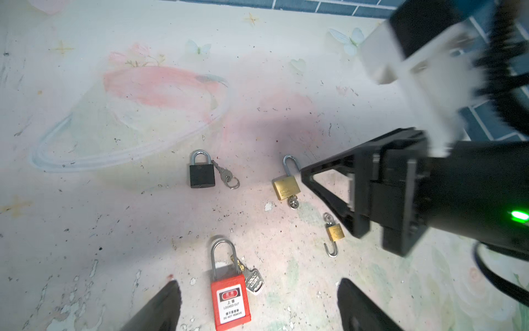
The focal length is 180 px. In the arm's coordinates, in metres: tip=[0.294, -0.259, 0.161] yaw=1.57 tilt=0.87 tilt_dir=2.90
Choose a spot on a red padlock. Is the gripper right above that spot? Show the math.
Red padlock: at (230, 301)
Where the gripper would land: (222, 270)
Error right in the image ≈ 0.009 m
Error up in the image ≈ -0.028 m
Image right, in the arm's axes = (cos(yaw), sin(yaw)) = (cos(1.57), sin(1.57)) = (0.001, 1.000)
Image up, in the arm's axes = (-sin(yaw), cos(yaw)) = (-1.000, 0.001)
Move = error right × image right + error up × image up = 0.009 × (0.001, 1.000) + (-0.028) × (-1.000, 0.001) = (0.028, 0.009) m
Target = tip + move = (0.294, -0.259) + (0.028, 0.009) = (0.322, -0.250) m
Distance to move = √(0.028² + 0.009²) = 0.029 m
Lined up (within 0.02 m)? 0.029 ≥ 0.02, so no
